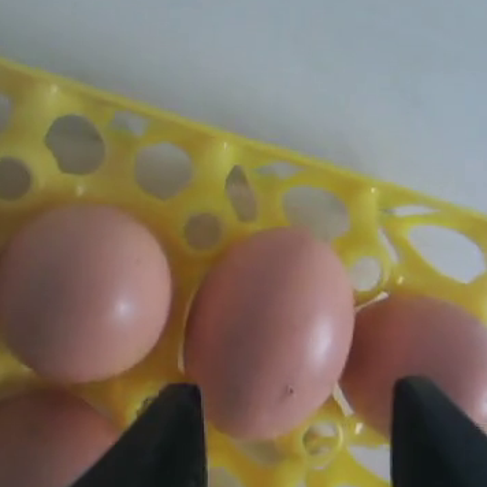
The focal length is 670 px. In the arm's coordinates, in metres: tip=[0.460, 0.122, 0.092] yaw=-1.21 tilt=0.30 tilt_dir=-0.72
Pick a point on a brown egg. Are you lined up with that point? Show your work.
Brown egg: pixel (270, 324)
Where the gripper would land: (253, 362)
Offset right in the image ~ 0.004 m
Offset up in the image ~ 0.009 m
Image right, in the arm's axes = (cos(yaw), sin(yaw)) = (cos(-1.21), sin(-1.21)) = (0.353, -0.936)
Image up, in the arm's axes = (-sin(yaw), cos(yaw)) = (0.936, 0.353)
Move = offset right * image right + offset up * image up = 0.004 * (0.353, -0.936) + 0.009 * (0.936, 0.353) = (0.010, -0.001) m
Target = tip + move = (0.460, 0.122) + (0.010, -0.001) = (0.470, 0.121) m
Distance to move = sqrt(0.010**2 + (-0.001)**2) = 0.010 m
Lined up (within 0.02 m)? 0.010 < 0.02, so yes
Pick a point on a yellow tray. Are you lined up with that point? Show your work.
Yellow tray: pixel (33, 140)
Where the gripper would land: (253, 362)
Offset right in the image ~ -0.047 m
Offset up in the image ~ 0.046 m
Image right, in the arm's axes = (cos(yaw), sin(yaw)) = (cos(-1.21), sin(-1.21)) = (0.353, -0.936)
Image up, in the arm's axes = (-sin(yaw), cos(yaw)) = (0.936, 0.353)
Move = offset right * image right + offset up * image up = -0.047 * (0.353, -0.936) + 0.046 * (0.936, 0.353) = (0.026, 0.060) m
Target = tip + move = (0.460, 0.122) + (0.026, 0.060) = (0.486, 0.182) m
Distance to move = sqrt(0.026**2 + 0.060**2) = 0.065 m
Lined up (within 0.02 m)? 0.065 >= 0.02, so no
